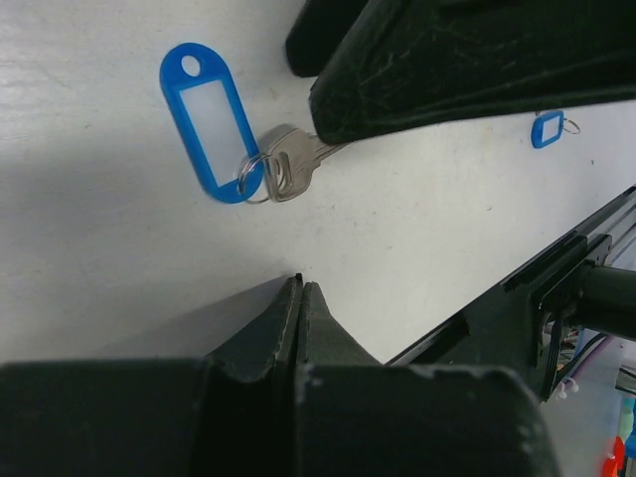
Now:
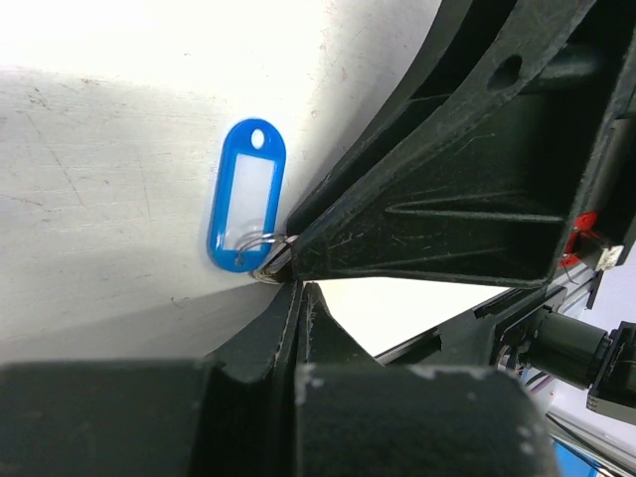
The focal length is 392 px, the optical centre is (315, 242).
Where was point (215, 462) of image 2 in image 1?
on the gripper
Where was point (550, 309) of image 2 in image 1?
[592, 264]
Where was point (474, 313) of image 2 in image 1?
[503, 287]
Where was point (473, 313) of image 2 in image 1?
[502, 287]
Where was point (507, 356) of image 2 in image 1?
[551, 323]
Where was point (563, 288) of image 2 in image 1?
[607, 236]
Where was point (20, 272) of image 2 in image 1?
out of view
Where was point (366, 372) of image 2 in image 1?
on the gripper
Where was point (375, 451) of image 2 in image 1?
on the gripper
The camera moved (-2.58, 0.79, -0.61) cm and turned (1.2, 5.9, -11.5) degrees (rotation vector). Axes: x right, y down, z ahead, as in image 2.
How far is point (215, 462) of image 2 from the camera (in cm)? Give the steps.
In image 1: it moves with the camera, so can't triangulate
Estimated depth ~ 4.0 cm
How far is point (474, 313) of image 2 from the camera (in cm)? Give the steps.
In image 1: (503, 287)
Lens distortion: small
Without the rotation = (503, 287) rotated by (-1.2, -5.9, 11.5) degrees = (443, 325)
Disparity in x = 443 - 474 = -31 px
Pixels from centre = 443 - 315 = 128 px
Depth = (focal length * move right - pixels from centre * move ahead) / disparity = (392 * (-2.58) - 128 * (-0.61)) / (-31) = (-1011.36 - (-78.08)) / (-31) = -933.28 / (-31) = 30.1 cm
